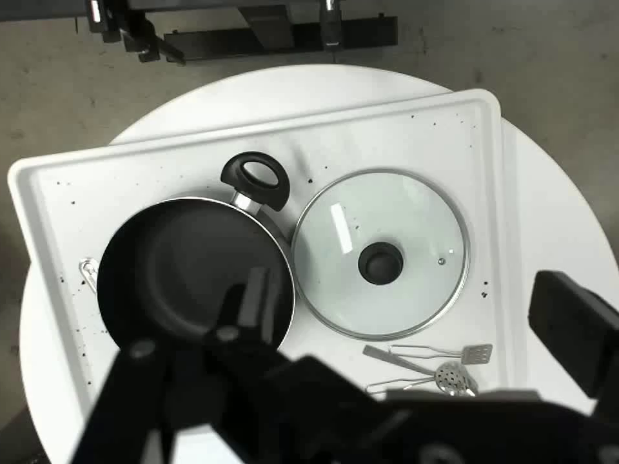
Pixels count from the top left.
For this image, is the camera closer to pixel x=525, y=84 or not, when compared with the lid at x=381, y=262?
No.
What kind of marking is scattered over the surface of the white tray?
Small dark specks
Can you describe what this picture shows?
A view from above of a white tray on a round white table, holding a black pot, a glass lid with a black knob and some small metal utensils, with dark gripper parts in the foreground.
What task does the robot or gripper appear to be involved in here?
It seems to be handling cookware, perhaps putting a lid on a pot or taking it off.
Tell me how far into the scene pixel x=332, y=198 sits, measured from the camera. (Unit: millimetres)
650
